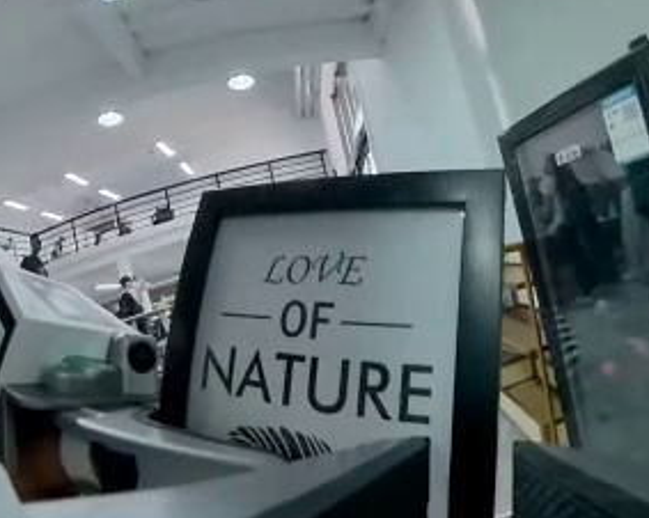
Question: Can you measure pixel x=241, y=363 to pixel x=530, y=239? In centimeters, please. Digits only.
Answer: 64.0

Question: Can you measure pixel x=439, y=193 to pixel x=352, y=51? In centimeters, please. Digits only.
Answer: 310.3

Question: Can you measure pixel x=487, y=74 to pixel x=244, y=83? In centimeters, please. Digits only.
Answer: 594.6

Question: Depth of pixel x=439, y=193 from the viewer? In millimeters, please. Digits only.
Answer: 133

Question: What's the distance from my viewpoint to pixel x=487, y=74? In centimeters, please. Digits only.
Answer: 162.0

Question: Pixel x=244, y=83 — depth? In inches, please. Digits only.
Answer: 258.6

